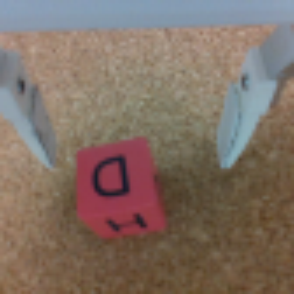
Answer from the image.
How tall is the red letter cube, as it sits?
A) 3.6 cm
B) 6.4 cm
A
